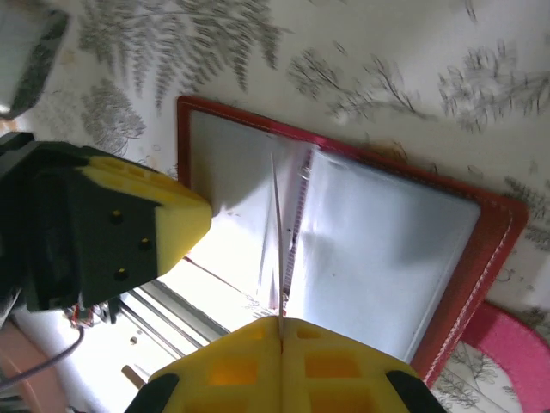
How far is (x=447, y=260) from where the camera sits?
0.118 m

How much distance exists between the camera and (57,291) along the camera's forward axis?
147mm

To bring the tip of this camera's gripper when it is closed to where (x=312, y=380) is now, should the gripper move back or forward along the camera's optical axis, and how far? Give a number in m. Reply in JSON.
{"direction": "back", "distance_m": 0.033}

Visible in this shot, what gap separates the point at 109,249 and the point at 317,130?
10.1 cm

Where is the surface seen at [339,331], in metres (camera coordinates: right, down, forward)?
(0.029, 0.059, 0.158)

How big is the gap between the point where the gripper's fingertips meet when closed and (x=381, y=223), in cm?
5.9

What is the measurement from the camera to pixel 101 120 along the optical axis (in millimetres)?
232

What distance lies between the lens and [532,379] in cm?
12.2

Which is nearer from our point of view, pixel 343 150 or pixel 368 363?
pixel 368 363

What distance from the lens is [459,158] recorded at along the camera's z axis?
0.368 ft

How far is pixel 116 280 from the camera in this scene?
0.489 ft

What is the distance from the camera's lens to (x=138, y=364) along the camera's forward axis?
14.08 inches

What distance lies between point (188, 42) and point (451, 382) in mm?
197

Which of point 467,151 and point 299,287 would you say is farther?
point 299,287

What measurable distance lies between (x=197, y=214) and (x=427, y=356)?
12.1 cm

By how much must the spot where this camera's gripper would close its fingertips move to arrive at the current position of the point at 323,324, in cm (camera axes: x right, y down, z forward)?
(2.1, 2.2, 7.0)

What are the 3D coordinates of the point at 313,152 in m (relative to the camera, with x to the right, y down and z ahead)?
(0.015, -0.022, 0.138)

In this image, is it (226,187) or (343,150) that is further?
(226,187)

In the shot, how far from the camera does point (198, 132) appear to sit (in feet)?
0.568

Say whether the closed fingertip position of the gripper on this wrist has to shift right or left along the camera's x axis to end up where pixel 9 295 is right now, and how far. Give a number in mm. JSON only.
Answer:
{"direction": "left", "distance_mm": 100}

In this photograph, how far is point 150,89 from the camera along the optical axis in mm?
191

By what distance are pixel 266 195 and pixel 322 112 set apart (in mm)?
47

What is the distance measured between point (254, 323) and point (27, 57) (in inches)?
4.40

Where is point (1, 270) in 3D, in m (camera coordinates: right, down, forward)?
(-0.097, 0.023, 0.117)

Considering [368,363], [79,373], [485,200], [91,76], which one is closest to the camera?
[368,363]

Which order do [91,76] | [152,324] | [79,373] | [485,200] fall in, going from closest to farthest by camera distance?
[485,200] → [91,76] → [152,324] → [79,373]

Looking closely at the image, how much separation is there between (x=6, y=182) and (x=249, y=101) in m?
0.098
